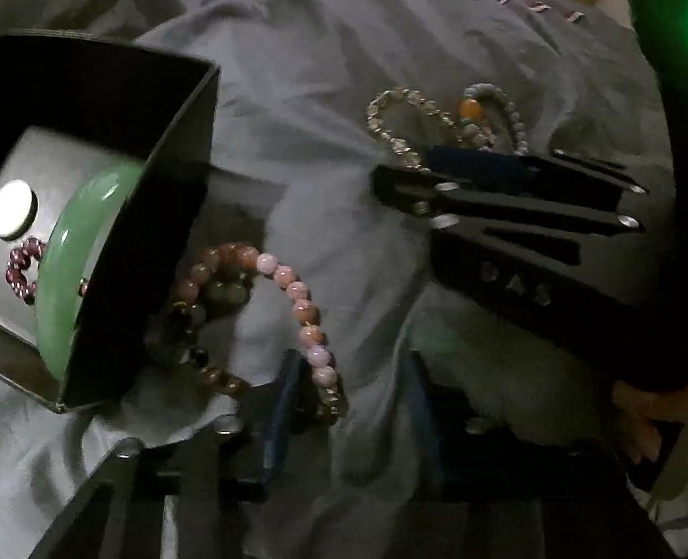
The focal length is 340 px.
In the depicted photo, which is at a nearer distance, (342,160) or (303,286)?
(303,286)

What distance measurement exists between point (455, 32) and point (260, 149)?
173 millimetres

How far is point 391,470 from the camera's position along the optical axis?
0.318 feet

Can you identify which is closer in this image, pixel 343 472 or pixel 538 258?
pixel 538 258

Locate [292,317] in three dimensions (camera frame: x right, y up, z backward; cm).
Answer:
(-1.8, -1.3, -12.0)

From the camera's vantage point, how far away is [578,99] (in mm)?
170

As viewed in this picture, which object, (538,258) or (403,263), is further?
(403,263)

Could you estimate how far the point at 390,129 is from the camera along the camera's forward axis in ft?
0.52

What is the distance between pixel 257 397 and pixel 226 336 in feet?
0.11

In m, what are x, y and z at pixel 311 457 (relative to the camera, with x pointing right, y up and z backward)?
(-0.011, -0.056, -0.098)

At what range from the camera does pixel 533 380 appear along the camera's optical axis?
117 millimetres

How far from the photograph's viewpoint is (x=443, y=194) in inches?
4.04

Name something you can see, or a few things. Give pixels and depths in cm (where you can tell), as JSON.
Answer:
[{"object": "pink bracelet", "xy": [298, 300]}, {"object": "box", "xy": [154, 257], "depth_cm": 10.3}, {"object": "green bangle", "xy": [77, 267]}, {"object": "small dark-red bracelet", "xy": [25, 267]}, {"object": "darker brown bracelet", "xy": [213, 377]}]

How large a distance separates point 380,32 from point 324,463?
238 mm

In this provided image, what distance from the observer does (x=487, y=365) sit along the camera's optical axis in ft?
0.39

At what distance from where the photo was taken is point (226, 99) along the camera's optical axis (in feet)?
0.49

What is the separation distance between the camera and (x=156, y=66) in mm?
93

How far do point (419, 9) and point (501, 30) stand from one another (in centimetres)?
8.6
